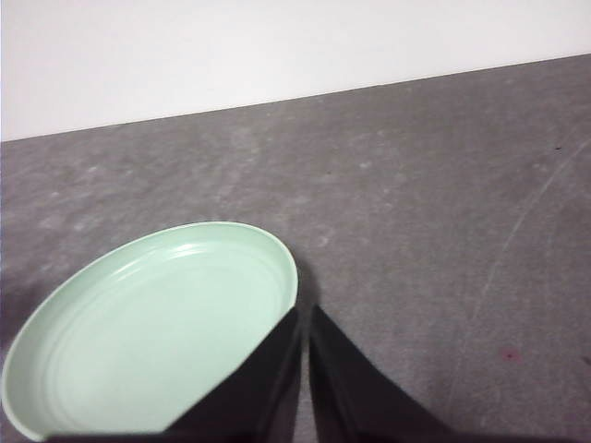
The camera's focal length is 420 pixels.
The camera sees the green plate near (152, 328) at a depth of 0.31 meters.
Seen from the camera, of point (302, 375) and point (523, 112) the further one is point (523, 112).
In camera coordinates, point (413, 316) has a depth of 0.27 meters.
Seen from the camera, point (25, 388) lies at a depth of 0.26 meters.
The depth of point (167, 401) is 0.25 meters.
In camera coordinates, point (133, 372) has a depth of 0.28 meters.
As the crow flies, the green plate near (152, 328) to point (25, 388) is 0.08 meters.
